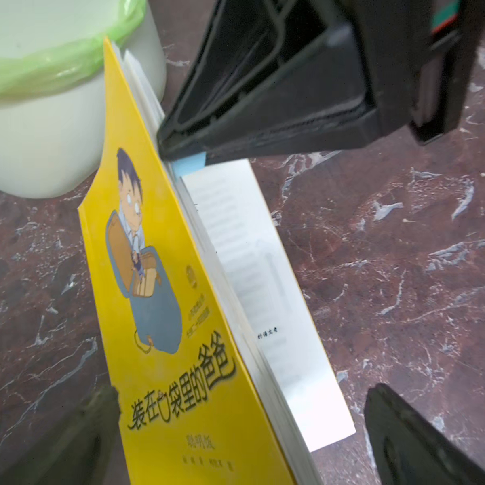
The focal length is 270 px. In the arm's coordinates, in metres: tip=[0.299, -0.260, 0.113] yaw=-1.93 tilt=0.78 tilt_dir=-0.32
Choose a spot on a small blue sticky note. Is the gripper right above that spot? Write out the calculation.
Small blue sticky note: pixel (186, 165)
Where the gripper would land: (246, 365)
Offset right in the picture: about -0.022 m
Offset up in the picture: about 0.081 m
Picture right, in the arm's axes = (cos(yaw), sin(yaw)) = (cos(-1.93), sin(-1.93)) = (-0.352, -0.936)
Picture up, in the arm's axes = (-sin(yaw), cos(yaw)) = (0.936, -0.352)
Move = offset right * picture right + offset up * picture up = -0.022 * (-0.352, -0.936) + 0.081 * (0.936, -0.352) = (0.084, -0.008) m
Goal = tip + move = (0.299, -0.260) + (0.084, -0.008) = (0.383, -0.268) m
Distance to move = sqrt(0.084^2 + (-0.008)^2) = 0.084 m
Lined up (within 0.02 m)? 0.084 >= 0.02, so no
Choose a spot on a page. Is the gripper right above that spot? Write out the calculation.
Page: pixel (240, 256)
Where the gripper would land: (246, 365)
Offset right in the picture: about -0.004 m
Offset up in the picture: about 0.074 m
Picture right, in the arm's axes = (cos(yaw), sin(yaw)) = (cos(-1.93), sin(-1.93)) = (-0.352, -0.936)
Picture up, in the arm's axes = (-sin(yaw), cos(yaw)) = (0.936, -0.352)
Move = offset right * picture right + offset up * picture up = -0.004 * (-0.352, -0.936) + 0.074 * (0.936, -0.352) = (0.071, -0.022) m
Goal = tip + move = (0.299, -0.260) + (0.071, -0.022) = (0.370, -0.282) m
Distance to move = sqrt(0.071^2 + (-0.022)^2) = 0.074 m
Lined up (within 0.02 m)? 0.074 >= 0.02, so no
